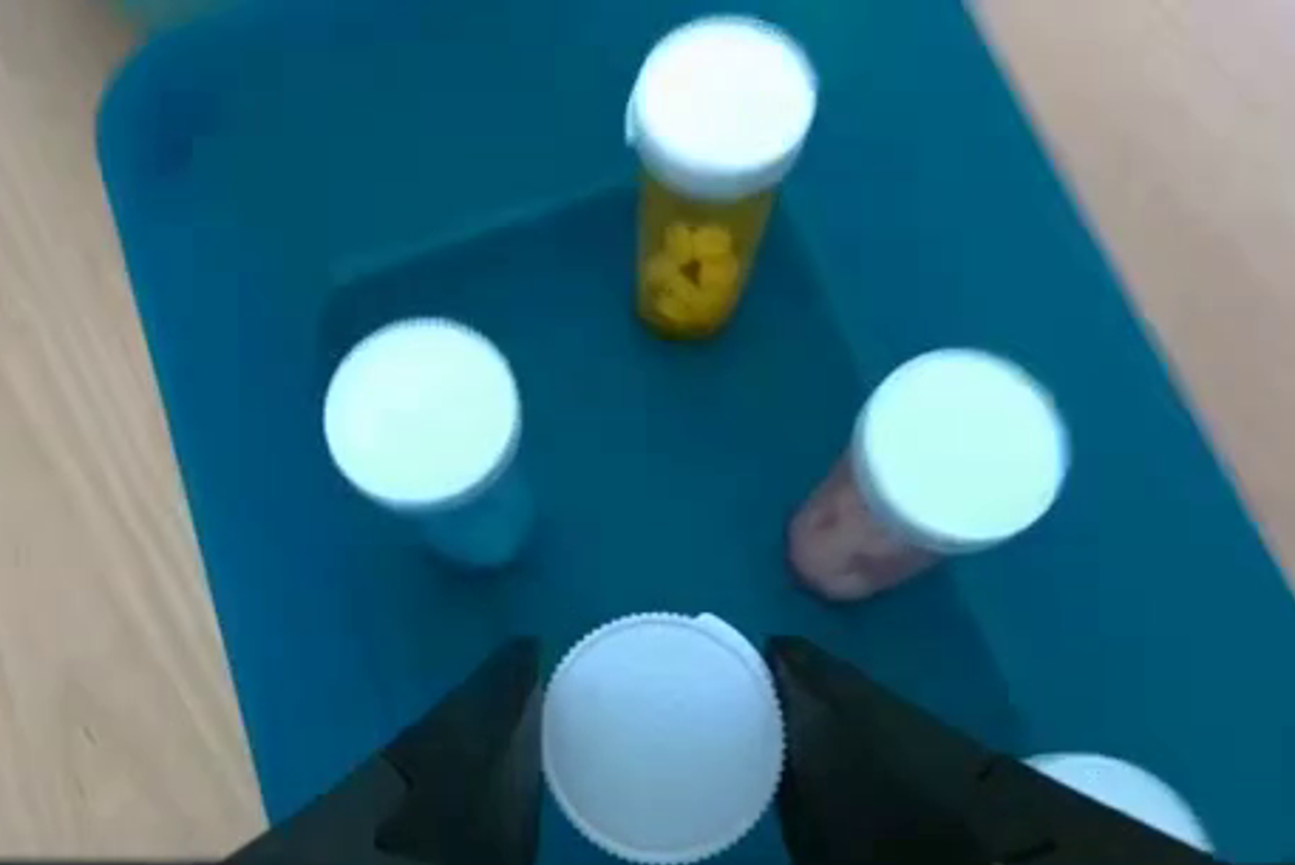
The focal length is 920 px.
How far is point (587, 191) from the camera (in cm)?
19.6
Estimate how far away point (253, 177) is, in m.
0.159
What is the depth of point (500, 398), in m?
0.122
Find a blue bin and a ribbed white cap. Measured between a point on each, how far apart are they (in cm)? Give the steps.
Blue bin: pixel (369, 168), depth ≈ 17.2 cm
Ribbed white cap: pixel (420, 406), depth ≈ 12.3 cm
Offset across the image ≈ 5.3 cm
Depth offset = 17.2 − 12.3 = 4.9 cm
Distance = √(offset across the image² + depth offset²) = √(5.3² + 4.9²) = 7.2 cm
